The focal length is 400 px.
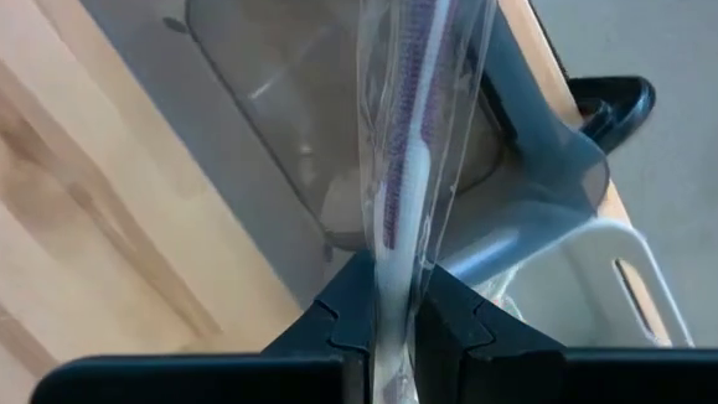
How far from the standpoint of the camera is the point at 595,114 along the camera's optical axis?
214 millimetres

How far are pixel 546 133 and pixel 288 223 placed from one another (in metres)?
0.152

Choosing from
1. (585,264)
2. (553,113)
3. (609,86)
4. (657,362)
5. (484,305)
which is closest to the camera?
(657,362)

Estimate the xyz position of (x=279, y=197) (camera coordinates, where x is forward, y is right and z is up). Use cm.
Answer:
(23.9, -4.7, 0.3)

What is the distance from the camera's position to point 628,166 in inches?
44.42

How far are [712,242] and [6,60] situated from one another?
159.8cm

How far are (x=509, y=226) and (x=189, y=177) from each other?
0.580ft

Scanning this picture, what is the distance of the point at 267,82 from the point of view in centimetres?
22.2

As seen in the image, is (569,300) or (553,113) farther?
(569,300)

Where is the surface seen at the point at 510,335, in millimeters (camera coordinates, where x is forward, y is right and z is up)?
(63, 24, -21)

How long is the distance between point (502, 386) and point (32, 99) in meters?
0.270

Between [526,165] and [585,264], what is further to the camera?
[585,264]

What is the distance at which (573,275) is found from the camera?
0.829 feet

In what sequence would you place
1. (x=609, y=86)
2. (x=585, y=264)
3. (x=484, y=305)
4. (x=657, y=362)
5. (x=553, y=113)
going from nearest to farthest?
(x=657, y=362)
(x=484, y=305)
(x=553, y=113)
(x=609, y=86)
(x=585, y=264)

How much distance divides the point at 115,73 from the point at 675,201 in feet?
4.629

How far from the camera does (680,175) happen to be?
3.746 ft

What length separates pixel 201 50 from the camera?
0.217m

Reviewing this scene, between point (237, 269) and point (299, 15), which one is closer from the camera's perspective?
point (299, 15)

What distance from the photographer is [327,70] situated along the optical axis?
221 millimetres

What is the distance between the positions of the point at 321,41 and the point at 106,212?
160 mm

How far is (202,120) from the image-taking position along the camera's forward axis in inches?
8.91

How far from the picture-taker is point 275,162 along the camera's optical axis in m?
0.234

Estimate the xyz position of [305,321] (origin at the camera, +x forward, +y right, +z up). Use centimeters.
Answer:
(6.7, -0.9, -2.0)
